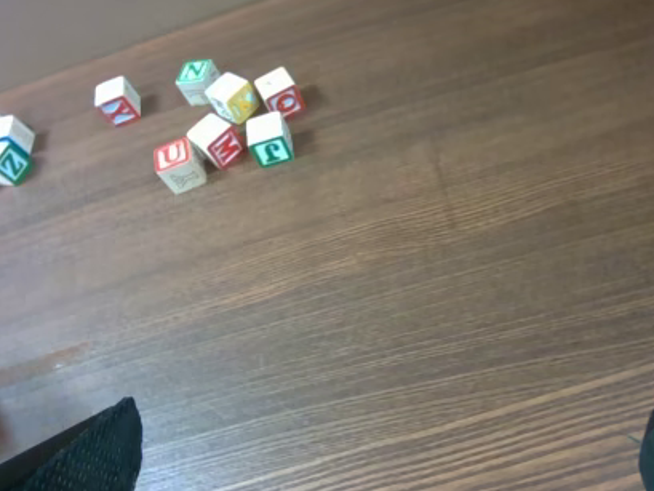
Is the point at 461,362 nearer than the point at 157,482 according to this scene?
Yes

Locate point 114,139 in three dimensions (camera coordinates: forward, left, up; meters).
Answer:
(0.530, 0.203, 0.102)

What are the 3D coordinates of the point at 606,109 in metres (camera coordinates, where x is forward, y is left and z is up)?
(0.375, -0.216, 0.105)

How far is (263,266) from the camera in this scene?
0.396 meters

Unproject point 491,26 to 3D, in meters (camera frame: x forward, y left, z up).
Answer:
(0.460, -0.152, 0.202)

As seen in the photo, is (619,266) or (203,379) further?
(203,379)

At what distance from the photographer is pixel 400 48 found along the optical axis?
18.88 inches

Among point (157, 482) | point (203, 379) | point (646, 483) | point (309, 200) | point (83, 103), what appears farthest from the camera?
point (83, 103)

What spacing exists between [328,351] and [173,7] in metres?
0.446

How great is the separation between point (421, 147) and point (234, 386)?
0.739 ft

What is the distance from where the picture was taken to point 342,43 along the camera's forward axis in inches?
20.00

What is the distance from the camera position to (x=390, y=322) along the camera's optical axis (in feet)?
1.115

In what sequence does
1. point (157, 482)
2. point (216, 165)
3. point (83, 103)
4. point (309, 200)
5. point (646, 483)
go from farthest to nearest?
point (83, 103) > point (216, 165) > point (309, 200) > point (157, 482) > point (646, 483)

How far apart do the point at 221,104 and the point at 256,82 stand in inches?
1.44

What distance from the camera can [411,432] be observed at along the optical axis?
299mm

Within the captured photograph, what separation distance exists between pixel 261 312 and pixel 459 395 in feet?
0.492

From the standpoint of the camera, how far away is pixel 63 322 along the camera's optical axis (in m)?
0.425

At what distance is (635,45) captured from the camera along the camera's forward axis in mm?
398

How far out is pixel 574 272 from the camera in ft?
1.039

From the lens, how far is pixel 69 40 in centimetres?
60.5

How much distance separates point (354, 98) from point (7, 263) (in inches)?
13.06

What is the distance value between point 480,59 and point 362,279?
0.756 feet

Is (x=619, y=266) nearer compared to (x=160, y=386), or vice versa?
(x=619, y=266)
